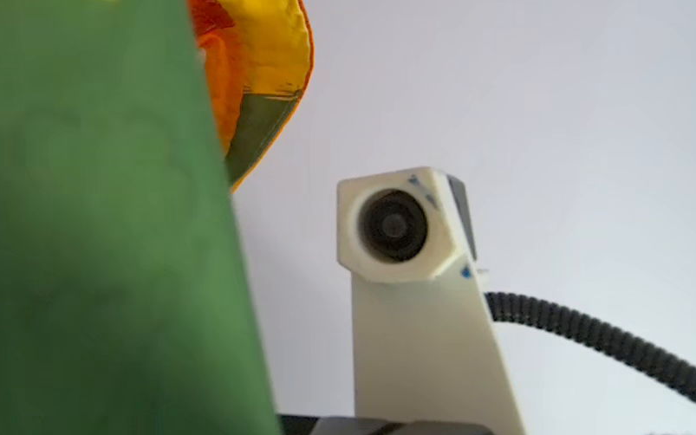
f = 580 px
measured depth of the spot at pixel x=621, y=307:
75cm.
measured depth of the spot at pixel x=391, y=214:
16cm.
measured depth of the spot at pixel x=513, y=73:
74cm.
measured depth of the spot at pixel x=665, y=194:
76cm.
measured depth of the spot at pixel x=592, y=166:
75cm.
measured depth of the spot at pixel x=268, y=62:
26cm.
